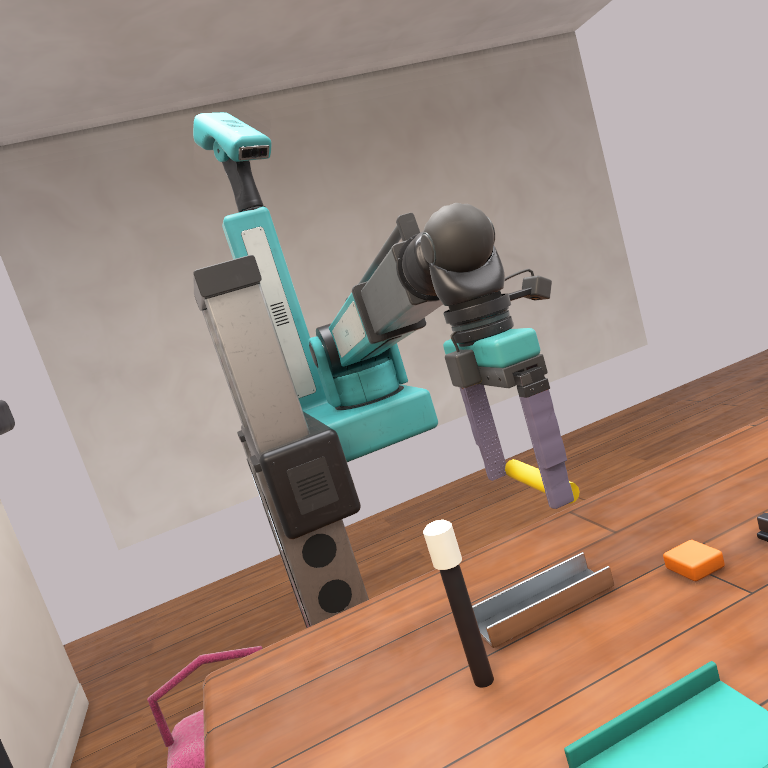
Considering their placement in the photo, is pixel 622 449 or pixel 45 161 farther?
pixel 45 161

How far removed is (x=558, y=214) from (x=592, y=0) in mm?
1515

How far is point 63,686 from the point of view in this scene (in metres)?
2.111

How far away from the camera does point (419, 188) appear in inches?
178.99

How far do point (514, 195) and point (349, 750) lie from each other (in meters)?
4.768

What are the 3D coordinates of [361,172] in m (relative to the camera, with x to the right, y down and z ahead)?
(-0.167, -1.572, 4.401)

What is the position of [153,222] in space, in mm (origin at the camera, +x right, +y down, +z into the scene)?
(-1554, -1089, 3991)

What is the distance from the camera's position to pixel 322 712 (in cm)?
60.5

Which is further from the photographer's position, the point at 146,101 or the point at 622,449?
the point at 146,101

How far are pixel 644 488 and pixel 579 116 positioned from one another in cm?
486.8

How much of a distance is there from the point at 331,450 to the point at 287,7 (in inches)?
115.60

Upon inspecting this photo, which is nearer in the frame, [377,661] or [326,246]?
[377,661]

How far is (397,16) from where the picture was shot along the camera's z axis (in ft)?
11.808

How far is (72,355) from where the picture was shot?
3.892 metres

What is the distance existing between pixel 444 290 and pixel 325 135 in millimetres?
4112

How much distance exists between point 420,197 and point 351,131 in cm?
69.9

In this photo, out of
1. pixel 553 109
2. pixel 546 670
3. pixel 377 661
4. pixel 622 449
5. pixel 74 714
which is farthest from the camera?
pixel 553 109

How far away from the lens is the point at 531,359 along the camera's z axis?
0.571m

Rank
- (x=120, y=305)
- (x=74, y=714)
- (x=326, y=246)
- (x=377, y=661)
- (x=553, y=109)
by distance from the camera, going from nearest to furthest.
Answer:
(x=377, y=661)
(x=74, y=714)
(x=120, y=305)
(x=326, y=246)
(x=553, y=109)

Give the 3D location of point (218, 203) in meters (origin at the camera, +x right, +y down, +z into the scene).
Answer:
(-1.149, -1.253, 4.109)

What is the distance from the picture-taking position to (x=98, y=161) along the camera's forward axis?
3867mm

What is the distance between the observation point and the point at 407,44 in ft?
13.369

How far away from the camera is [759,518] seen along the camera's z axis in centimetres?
66.4
